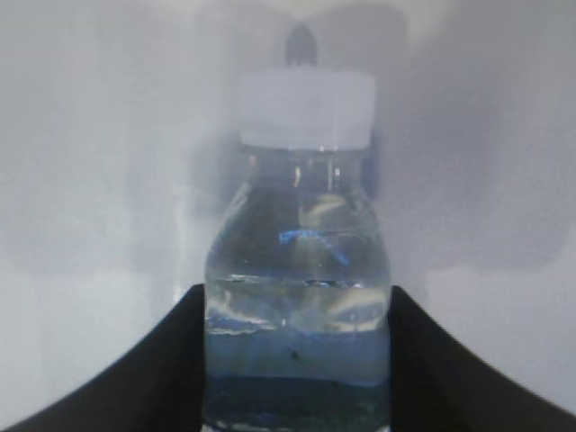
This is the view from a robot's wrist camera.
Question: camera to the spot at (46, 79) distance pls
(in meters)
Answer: 0.132 m

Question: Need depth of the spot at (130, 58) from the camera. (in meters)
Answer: 0.132 m

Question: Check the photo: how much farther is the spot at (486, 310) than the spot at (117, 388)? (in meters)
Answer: 0.083 m

